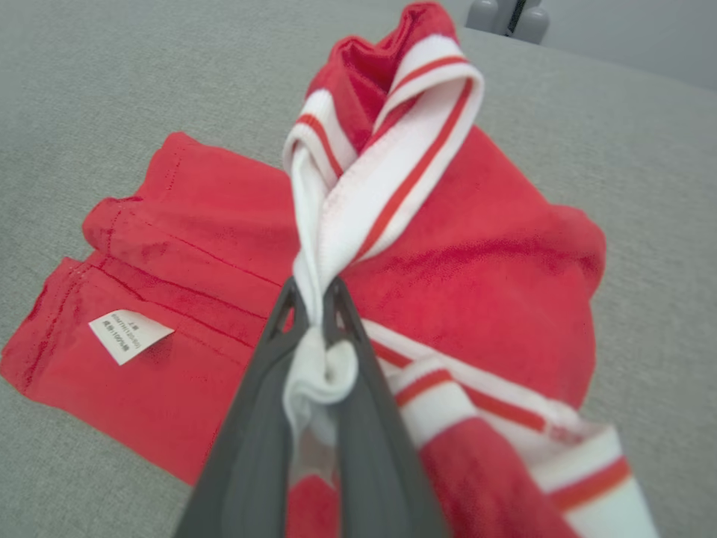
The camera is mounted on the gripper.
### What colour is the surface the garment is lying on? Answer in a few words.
Grey

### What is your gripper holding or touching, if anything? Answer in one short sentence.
It is gripping the striped trim of a piece of fabric.

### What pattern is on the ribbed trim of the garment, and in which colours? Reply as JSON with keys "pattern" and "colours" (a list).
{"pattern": "stripes", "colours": ["white", "red"]}

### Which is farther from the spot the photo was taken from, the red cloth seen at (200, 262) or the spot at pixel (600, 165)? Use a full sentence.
When the red cloth seen at (200, 262) and the spot at pixel (600, 165) are compared by camera distance, the farther is the spot at pixel (600, 165).

